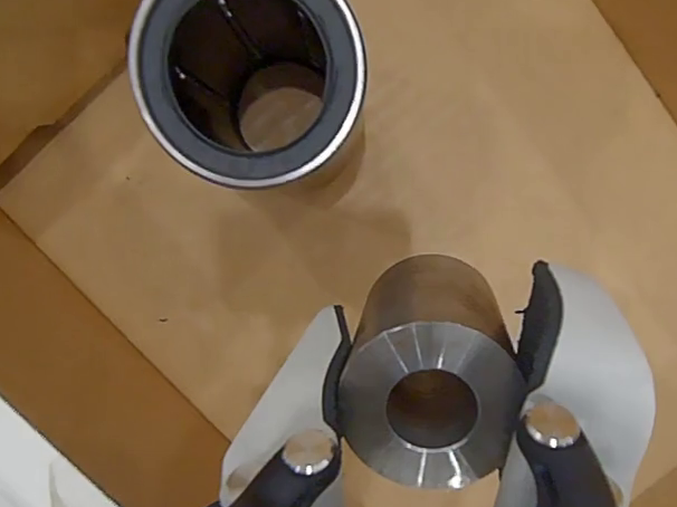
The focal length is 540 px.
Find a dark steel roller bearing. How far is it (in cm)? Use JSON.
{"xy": [247, 50], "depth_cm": 15.2}
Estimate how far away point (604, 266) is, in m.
0.197
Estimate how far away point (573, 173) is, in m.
0.189
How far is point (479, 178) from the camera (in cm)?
18.8
